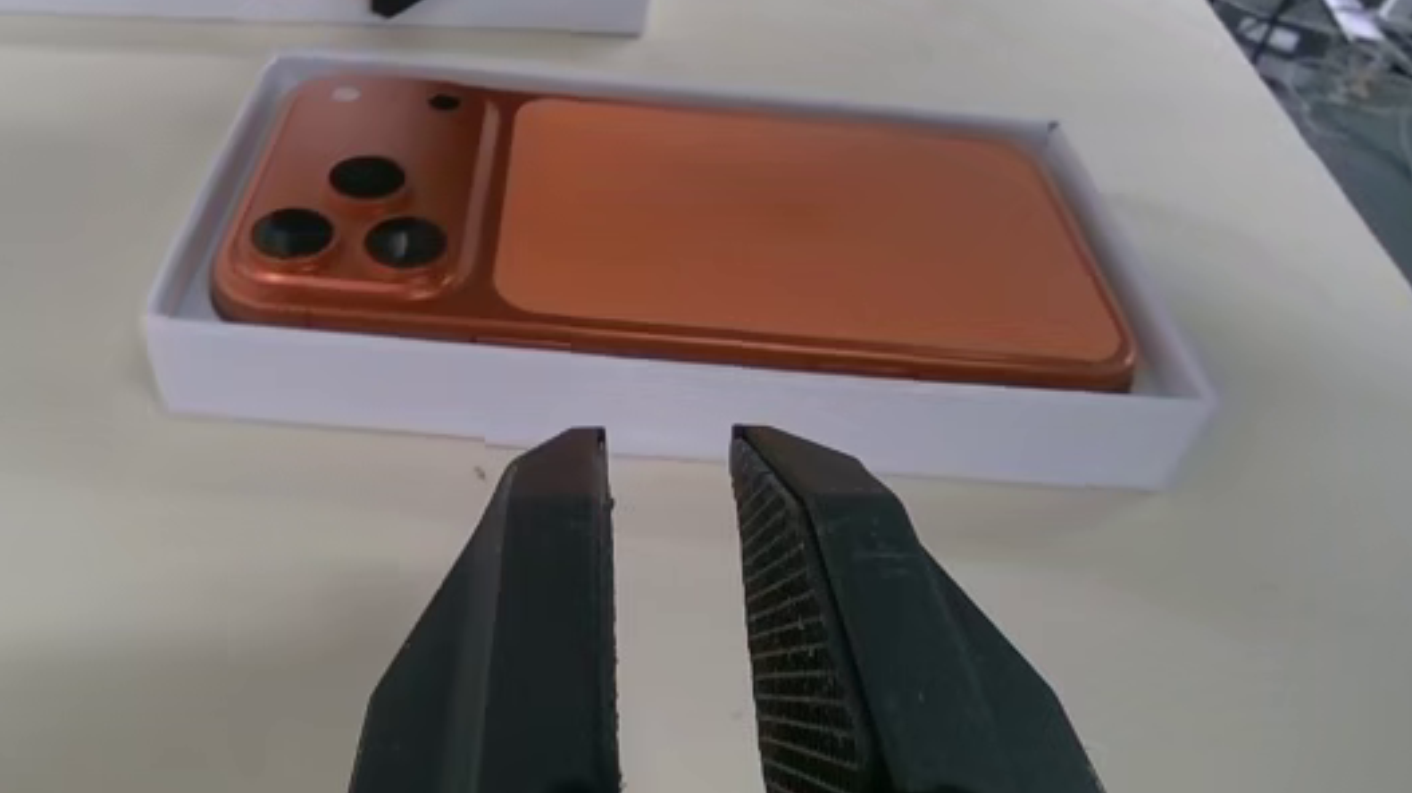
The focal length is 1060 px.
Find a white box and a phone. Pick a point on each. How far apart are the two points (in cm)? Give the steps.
White box: at (229, 371), depth ≈ 17.5 cm
Phone: at (413, 204), depth ≈ 19.4 cm
Offset across the image ≈ 4.1 cm
Depth offset = 19.4 − 17.5 = 1.9 cm
Total distance = √(offset across the image² + depth offset²) = √(4.1² + 1.9²) = 4.5 cm
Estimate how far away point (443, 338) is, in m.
0.177
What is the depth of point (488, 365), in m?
0.174
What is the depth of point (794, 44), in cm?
29.6
